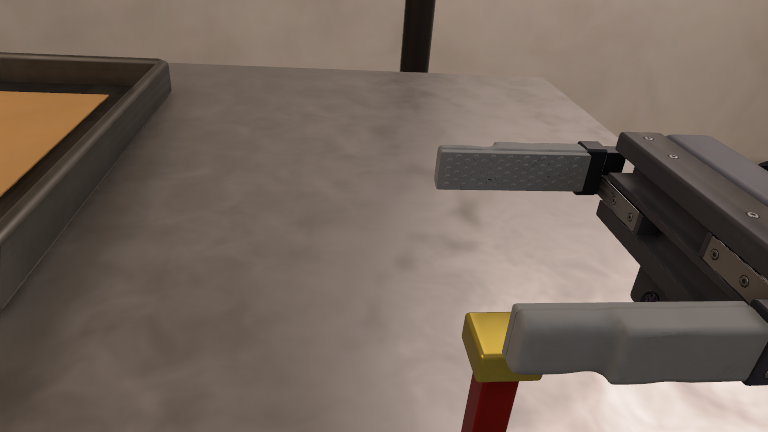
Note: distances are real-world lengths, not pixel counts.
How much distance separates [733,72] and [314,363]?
2894 mm

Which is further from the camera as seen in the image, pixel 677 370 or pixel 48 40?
pixel 48 40

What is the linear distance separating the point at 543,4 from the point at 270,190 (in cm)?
210.4

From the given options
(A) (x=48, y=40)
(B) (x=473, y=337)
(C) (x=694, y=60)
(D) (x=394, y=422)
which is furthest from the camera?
(C) (x=694, y=60)

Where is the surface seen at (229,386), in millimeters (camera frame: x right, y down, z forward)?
(-106, 117, 376)

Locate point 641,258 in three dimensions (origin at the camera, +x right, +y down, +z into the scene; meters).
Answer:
(0.114, 0.019, 0.243)

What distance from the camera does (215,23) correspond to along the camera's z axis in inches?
89.24

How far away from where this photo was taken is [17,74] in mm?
860

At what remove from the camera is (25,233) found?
0.45 metres

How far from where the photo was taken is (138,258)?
1.633 feet

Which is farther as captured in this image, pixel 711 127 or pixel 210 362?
pixel 711 127

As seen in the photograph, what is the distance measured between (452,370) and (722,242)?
0.793 feet

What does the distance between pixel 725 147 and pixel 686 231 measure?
0.179 ft

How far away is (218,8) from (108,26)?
45.1 centimetres

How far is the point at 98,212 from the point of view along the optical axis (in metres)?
0.56

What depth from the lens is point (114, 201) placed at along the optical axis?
584mm

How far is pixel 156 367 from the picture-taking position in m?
0.39

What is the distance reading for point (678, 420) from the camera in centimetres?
37.6

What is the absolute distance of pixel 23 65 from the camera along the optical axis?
85.4 centimetres

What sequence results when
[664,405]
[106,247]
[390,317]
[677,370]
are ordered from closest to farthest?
[677,370]
[664,405]
[390,317]
[106,247]

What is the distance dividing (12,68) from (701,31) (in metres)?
2.66

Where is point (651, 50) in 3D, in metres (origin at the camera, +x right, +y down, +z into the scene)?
(1.220, -0.755, 2.509)

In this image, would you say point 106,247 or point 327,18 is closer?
point 106,247
